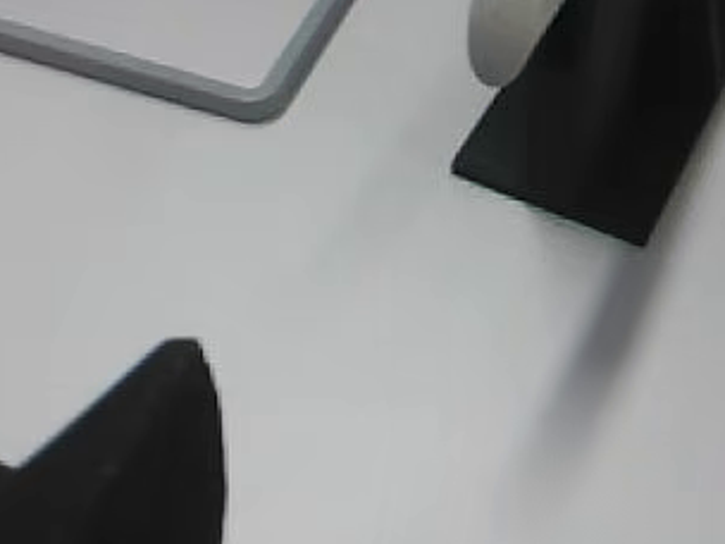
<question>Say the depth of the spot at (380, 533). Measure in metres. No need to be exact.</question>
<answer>0.37 m, roughly.</answer>
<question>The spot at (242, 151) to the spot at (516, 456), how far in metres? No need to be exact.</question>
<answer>It's about 0.16 m.</answer>
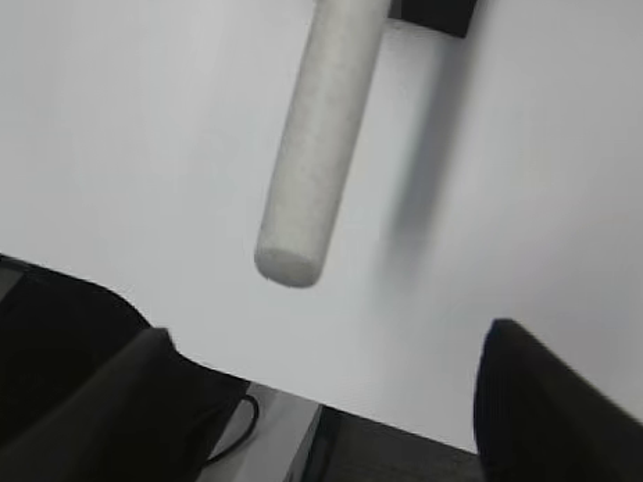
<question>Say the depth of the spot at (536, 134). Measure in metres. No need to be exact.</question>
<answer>0.31 m, roughly.</answer>
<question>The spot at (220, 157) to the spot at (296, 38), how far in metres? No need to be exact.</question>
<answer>It's about 0.07 m.</answer>
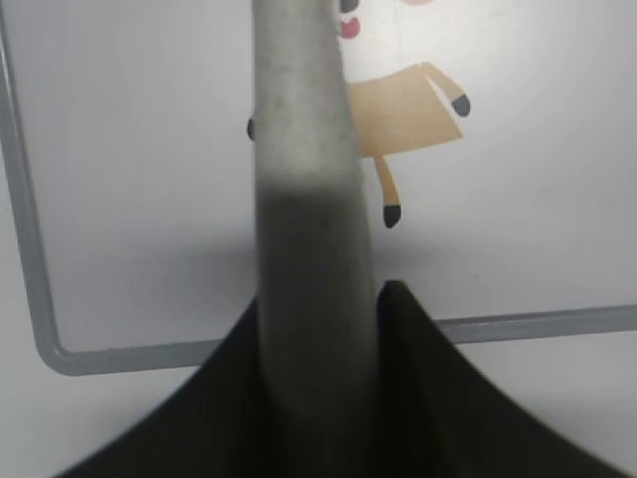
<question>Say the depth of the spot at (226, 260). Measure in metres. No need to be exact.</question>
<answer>0.19 m, roughly.</answer>
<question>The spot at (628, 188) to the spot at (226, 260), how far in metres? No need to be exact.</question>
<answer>It's about 0.13 m.</answer>
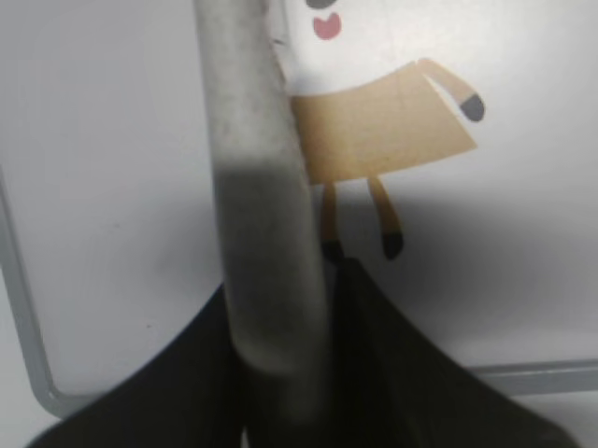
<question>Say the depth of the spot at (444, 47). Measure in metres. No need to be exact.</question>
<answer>0.11 m, roughly.</answer>
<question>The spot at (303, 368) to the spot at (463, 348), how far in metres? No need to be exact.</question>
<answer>It's about 0.06 m.</answer>
